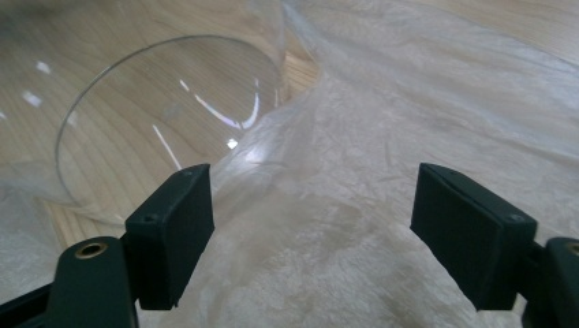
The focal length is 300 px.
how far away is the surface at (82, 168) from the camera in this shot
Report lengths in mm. Depth: 165 millimetres.
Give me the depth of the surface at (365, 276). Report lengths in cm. Around 12.0 centimetres.
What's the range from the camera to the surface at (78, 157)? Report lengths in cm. Maybe 16.9 centimetres.
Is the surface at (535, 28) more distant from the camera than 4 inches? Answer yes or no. yes
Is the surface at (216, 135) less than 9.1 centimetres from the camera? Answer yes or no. no
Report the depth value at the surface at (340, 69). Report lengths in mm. 180 millimetres.
